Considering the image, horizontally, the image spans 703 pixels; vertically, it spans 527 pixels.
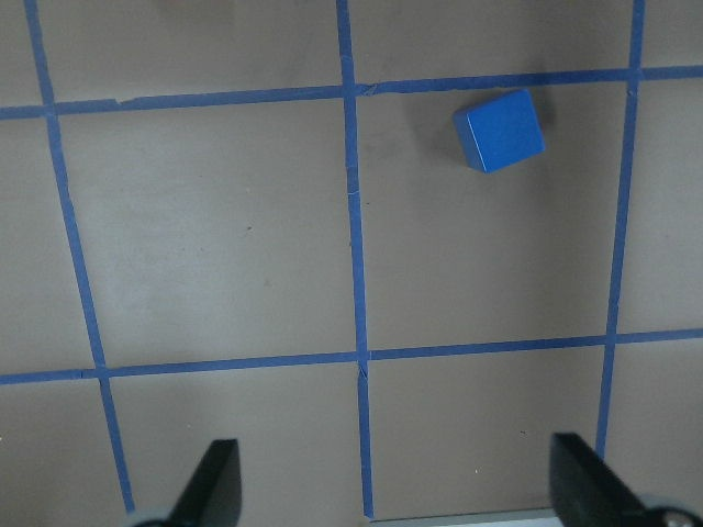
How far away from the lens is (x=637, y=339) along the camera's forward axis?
1.608 feet

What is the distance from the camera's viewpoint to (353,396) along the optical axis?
497 mm

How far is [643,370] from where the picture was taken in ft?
1.64

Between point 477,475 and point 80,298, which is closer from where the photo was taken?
point 80,298

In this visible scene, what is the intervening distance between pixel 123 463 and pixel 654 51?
2.017ft

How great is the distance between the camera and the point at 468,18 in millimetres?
407

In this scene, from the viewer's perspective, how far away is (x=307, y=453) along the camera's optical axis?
51.3 cm

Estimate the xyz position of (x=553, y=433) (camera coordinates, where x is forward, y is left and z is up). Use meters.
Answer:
(0.516, -0.201, -0.171)

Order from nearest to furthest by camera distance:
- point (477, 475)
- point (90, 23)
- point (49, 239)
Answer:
point (90, 23) < point (49, 239) < point (477, 475)

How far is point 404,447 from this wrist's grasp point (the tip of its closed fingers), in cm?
37.9

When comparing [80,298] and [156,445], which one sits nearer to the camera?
[80,298]

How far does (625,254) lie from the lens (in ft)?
1.53

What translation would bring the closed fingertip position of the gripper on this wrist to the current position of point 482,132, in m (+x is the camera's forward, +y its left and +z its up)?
(0.223, -0.085, 0.156)

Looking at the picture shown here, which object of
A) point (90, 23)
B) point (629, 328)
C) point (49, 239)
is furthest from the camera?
point (629, 328)

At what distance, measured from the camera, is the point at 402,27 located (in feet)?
1.34

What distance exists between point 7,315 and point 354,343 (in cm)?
31.8

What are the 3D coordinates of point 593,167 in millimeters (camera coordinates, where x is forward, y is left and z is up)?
(444, -208, 84)

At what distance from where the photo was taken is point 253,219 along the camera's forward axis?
1.464ft

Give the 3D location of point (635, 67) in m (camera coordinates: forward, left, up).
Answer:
(0.422, -0.233, 0.163)

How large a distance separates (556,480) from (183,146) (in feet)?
1.26

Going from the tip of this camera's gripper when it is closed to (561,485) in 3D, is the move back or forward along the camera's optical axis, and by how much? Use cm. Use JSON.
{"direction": "back", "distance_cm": 2.3}

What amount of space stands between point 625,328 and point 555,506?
39.8 cm

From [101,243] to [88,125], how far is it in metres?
0.10

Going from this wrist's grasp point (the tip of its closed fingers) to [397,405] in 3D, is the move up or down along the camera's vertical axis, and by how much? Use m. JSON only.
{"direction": "down", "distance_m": 0.082}

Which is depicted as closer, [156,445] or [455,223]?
[455,223]

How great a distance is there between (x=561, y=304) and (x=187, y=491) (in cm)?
43.0

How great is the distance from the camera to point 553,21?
1.345ft
